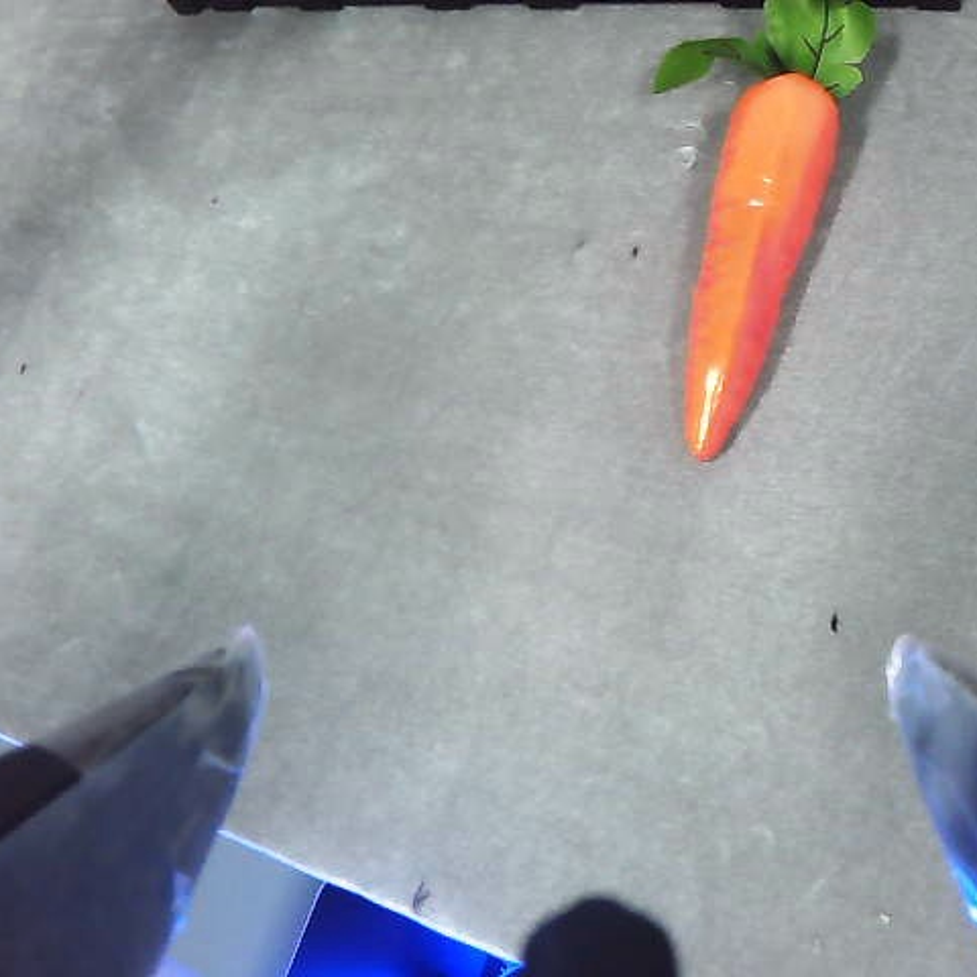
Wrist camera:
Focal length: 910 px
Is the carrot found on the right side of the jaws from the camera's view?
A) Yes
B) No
A
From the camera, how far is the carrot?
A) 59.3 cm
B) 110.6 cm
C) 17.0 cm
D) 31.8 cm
D
